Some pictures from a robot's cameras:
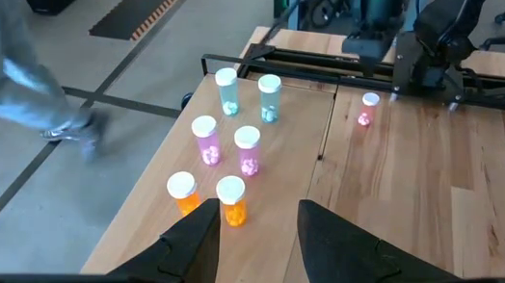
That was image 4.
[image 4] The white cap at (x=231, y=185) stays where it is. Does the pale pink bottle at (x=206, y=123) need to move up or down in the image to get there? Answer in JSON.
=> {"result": "down"}
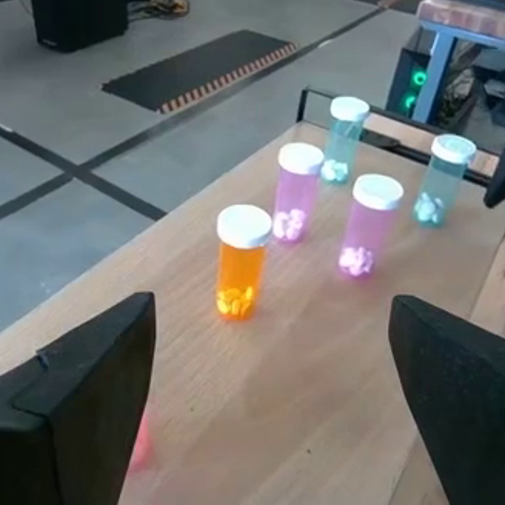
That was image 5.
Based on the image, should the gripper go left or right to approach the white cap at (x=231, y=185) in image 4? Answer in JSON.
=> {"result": "left"}
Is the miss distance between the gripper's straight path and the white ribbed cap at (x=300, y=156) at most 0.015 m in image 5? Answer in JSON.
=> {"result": false}
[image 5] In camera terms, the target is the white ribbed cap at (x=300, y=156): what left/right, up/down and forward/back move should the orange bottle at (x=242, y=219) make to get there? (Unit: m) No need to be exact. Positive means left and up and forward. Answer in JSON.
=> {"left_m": -0.03, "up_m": 0.04, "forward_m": 0.05}
